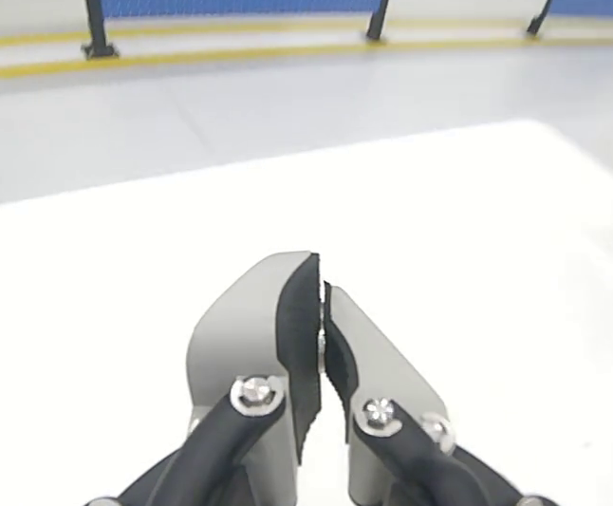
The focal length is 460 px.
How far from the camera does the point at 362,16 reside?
249.9 centimetres

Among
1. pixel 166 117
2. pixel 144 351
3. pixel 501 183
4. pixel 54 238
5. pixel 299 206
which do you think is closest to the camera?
pixel 144 351

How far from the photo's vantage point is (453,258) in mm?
479

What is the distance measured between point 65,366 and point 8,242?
147mm

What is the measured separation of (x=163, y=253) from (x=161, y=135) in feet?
4.31

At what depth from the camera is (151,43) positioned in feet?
6.76

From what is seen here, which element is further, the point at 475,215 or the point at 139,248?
the point at 475,215

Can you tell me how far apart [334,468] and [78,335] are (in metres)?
0.22

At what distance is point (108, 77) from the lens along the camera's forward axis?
182.0 centimetres

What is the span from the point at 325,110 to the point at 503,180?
1407mm

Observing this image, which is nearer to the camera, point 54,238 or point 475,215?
point 54,238

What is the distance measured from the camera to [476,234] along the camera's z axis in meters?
0.51

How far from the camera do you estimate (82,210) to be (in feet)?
1.48

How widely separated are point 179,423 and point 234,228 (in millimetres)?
210

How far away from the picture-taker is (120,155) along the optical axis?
1518 millimetres

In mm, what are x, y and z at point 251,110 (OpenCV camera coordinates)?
(-209, -547, 1816)

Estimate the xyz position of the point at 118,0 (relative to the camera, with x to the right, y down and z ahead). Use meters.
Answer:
(-0.752, -1.009, 1.913)

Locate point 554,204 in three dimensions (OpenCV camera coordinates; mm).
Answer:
(325, -65, 577)

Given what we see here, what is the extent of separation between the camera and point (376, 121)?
191.4 centimetres

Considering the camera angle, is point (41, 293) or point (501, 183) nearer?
point (41, 293)

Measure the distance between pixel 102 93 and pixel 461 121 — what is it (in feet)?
4.84

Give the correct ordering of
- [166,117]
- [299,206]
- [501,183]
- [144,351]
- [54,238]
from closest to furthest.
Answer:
[144,351], [54,238], [299,206], [501,183], [166,117]

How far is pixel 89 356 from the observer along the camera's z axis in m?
0.34
